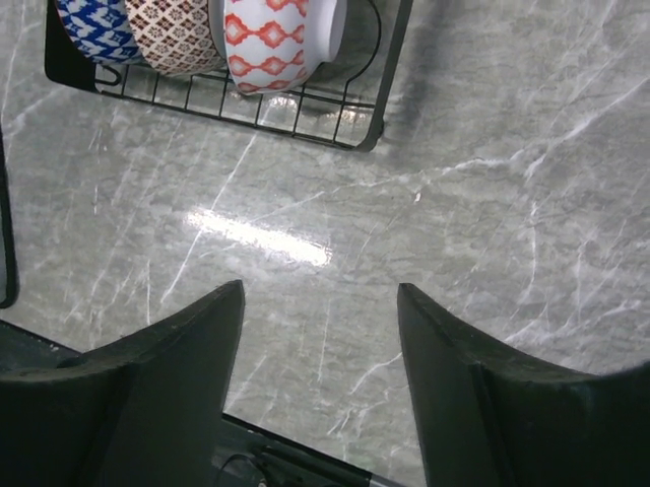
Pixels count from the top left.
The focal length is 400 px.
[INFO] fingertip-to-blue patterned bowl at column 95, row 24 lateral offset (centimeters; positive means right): -16.5
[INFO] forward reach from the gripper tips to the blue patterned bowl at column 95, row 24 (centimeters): 21.5
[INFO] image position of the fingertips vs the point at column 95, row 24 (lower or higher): lower
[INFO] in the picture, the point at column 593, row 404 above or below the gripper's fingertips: below
